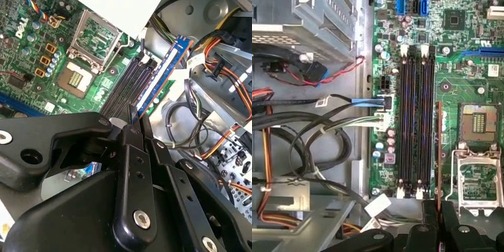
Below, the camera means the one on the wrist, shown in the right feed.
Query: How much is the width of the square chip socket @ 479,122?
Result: approx. 4.1 centimeters
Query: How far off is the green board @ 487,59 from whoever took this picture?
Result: approx. 29.8 centimeters
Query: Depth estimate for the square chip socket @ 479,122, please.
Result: approx. 30.2 centimeters
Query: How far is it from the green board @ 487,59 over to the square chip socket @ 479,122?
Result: approx. 6.9 centimeters
